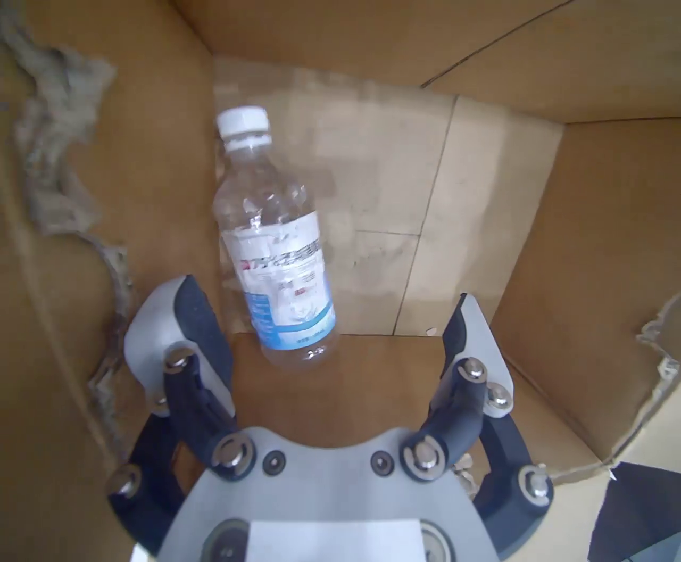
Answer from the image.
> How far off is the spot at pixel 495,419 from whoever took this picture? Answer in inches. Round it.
Its depth is about 3 in.
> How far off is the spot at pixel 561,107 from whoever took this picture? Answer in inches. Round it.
Its depth is about 7 in.
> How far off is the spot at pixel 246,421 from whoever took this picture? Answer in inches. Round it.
Its depth is about 7 in.
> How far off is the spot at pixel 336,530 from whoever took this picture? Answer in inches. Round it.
Its depth is about 2 in.
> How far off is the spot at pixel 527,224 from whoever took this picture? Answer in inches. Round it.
Its depth is about 9 in.
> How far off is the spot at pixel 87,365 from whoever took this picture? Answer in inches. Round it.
Its depth is about 3 in.
